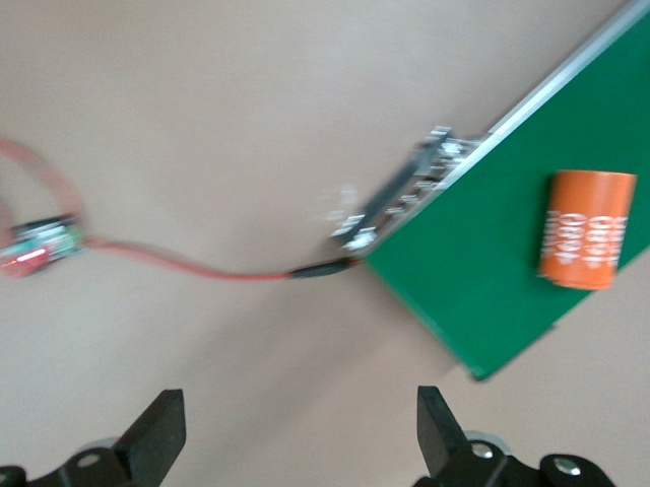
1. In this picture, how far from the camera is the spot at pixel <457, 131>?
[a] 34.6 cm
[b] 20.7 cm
a
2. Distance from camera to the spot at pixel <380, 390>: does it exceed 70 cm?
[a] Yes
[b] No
b
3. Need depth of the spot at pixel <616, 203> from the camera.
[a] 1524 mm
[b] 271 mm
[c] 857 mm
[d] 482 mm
b
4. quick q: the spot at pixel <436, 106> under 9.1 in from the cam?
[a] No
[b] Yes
a
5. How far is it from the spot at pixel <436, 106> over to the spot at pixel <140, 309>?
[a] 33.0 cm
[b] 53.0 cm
a
